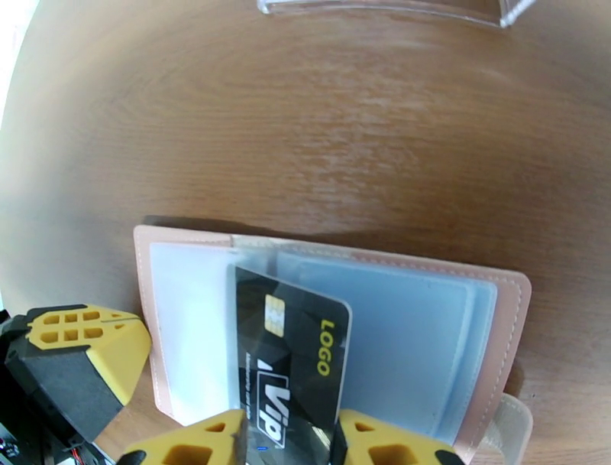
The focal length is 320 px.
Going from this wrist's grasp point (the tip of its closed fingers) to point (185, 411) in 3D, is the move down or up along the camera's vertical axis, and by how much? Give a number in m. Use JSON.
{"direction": "down", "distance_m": 0.035}

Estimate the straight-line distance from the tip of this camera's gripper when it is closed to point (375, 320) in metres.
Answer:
0.04

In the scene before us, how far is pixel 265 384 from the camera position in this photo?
0.10m

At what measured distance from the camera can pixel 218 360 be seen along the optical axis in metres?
0.12

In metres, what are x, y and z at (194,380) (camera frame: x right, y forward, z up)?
(-0.050, 0.136, -0.060)

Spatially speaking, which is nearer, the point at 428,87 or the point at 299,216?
the point at 428,87

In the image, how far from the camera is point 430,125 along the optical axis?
0.09 m

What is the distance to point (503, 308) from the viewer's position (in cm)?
8.4

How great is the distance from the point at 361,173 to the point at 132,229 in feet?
0.38

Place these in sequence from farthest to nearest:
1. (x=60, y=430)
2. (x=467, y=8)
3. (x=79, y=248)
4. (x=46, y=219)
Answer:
(x=46, y=219)
(x=79, y=248)
(x=60, y=430)
(x=467, y=8)

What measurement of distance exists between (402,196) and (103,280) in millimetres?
167

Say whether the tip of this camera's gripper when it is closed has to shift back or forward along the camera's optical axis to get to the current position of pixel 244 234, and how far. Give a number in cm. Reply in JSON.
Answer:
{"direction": "forward", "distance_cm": 2.8}

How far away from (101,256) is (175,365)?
0.08 m

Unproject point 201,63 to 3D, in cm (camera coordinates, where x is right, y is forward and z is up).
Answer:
(-4.3, 11.5, 8.1)

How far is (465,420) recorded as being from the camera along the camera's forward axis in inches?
3.57

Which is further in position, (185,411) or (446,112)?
(185,411)

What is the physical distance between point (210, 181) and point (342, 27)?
78 millimetres

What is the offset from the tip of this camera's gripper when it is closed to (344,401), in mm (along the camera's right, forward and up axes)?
(13, 17, -5)

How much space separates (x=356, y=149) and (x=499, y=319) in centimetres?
7.1

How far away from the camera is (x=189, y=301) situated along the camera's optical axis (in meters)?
0.13

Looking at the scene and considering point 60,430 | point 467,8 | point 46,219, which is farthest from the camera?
point 46,219

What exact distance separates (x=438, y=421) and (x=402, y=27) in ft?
0.45

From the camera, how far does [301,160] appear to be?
10.5 cm

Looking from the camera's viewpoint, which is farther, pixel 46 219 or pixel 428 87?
pixel 46 219

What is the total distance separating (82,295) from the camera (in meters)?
0.18

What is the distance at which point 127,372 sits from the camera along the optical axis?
4.81 inches

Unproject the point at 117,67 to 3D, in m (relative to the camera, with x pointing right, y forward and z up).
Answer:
(-0.107, 0.139, 0.107)
